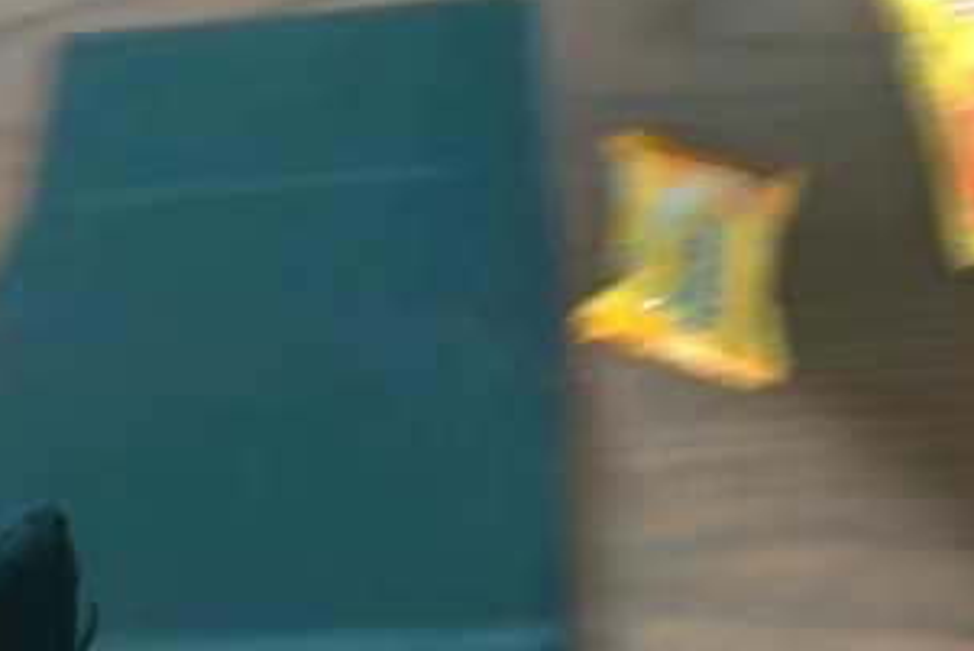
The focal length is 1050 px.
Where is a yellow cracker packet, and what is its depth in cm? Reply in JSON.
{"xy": [687, 309], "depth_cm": 33.8}
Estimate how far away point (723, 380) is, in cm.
34.8
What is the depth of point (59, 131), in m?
0.414
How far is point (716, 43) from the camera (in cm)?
40.3
